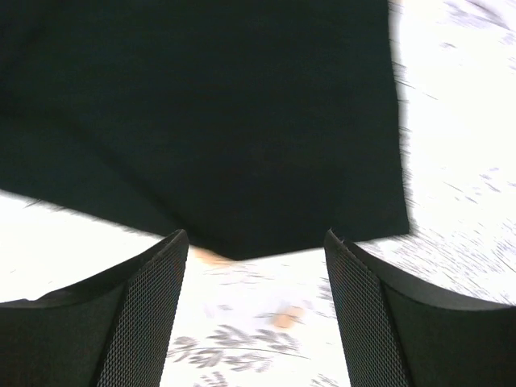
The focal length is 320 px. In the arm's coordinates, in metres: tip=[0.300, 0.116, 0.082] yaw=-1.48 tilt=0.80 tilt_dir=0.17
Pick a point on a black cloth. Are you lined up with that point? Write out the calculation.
Black cloth: pixel (234, 122)
Where the gripper would land if it went straight down: (265, 217)
Offset right in the image ≈ -0.020 m
Offset up in the image ≈ 0.064 m
Image right, in the arm's axes = (cos(yaw), sin(yaw)) = (cos(-1.48), sin(-1.48)) = (0.091, -0.996)
Image up, in the arm's axes = (-sin(yaw), cos(yaw)) = (0.996, 0.091)
Move = offset right * image right + offset up * image up = -0.020 * (0.091, -0.996) + 0.064 * (0.996, 0.091) = (0.062, 0.026) m
Goal = tip + move = (0.300, 0.116) + (0.062, 0.026) = (0.362, 0.142) m
Distance to move = sqrt(0.062^2 + 0.026^2) = 0.067 m
Lined up (within 0.02 m)? 0.067 >= 0.02, so no
